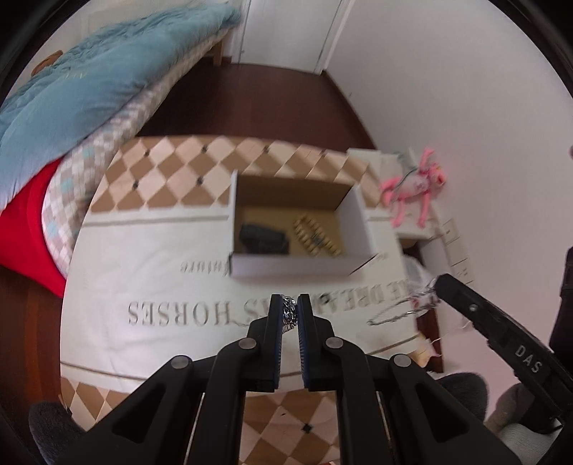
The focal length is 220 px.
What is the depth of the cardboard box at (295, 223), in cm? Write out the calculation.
Physical size ~ 19.2 cm
Opposite edges: (233, 224), (367, 223)
Size in the image = sqrt((367 - 233)**2 + (224 - 223)**2) = 134 px
Depth = focal length * physical size / size in the image = 220 * 19.2 / 134 = 31.5 cm
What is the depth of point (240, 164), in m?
0.38
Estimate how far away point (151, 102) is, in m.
0.46
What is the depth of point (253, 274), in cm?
28.3
